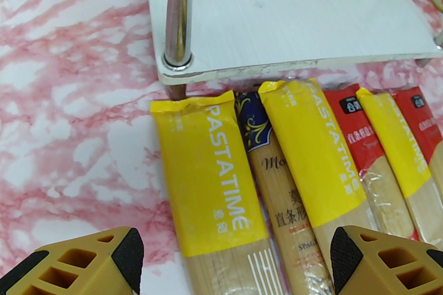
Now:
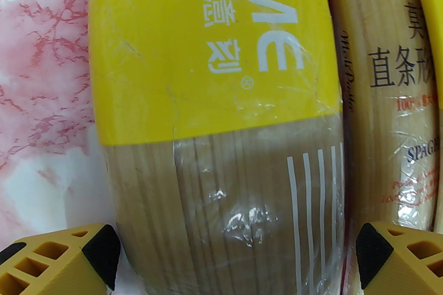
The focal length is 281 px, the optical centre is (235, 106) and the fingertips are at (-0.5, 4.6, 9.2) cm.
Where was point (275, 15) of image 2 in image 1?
[237, 211]
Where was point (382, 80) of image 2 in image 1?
[281, 223]
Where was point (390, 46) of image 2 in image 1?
[283, 210]
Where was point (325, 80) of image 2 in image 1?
[258, 228]
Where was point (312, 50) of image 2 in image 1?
[252, 219]
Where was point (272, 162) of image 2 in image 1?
[242, 257]
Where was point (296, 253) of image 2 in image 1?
[258, 288]
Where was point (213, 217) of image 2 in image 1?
[225, 275]
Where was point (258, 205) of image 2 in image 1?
[240, 270]
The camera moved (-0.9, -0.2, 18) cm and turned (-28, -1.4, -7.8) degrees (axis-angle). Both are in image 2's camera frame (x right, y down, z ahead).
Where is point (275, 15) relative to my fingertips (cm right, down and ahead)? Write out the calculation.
In image 1: (237, 211)
Lens distortion: too large to triangulate
Depth by eye ≈ 8.0 cm
Right of the camera = (x − centre x) × depth ÷ focal length = (275 − 235) × 8.0 ÷ 281 = 1.1 cm
Down from the camera = (y − centre y) × depth ÷ focal length = (15 − 106) × 8.0 ÷ 281 = -2.6 cm
Offset = (right, down, depth) − fingertips = (1.1, -2.6, 8.0) − (-0.5, 4.6, 9.2) = (1.6, -7.2, -1.2) cm
Is that point where the fingertips would close? no
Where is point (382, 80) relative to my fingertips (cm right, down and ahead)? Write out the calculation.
In image 1: (281, 223)
Lens distortion: too large to triangulate
Depth by eye ≈ 8.9 cm
Right of the camera ≈ 5.3 cm
Down from the camera ≈ -0.9 cm
Offset = (right, down, depth) − fingertips = (5.3, -0.9, 8.9) − (-0.5, 4.6, 9.2) = (5.8, -5.5, -0.3) cm
Is that point where the fingertips would close? no
